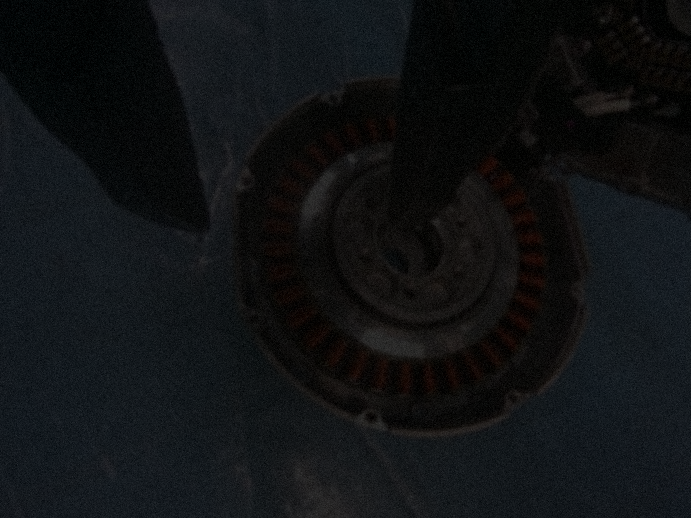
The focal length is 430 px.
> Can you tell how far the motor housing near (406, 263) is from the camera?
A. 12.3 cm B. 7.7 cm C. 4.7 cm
A
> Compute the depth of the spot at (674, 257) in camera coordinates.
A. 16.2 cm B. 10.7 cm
A
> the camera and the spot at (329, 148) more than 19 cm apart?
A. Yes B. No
B
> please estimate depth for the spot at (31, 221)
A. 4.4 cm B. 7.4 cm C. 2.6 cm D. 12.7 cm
D
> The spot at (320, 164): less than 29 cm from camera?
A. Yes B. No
A
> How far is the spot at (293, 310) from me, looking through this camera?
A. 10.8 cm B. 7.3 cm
A
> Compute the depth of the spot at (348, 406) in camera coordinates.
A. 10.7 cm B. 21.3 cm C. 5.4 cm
A
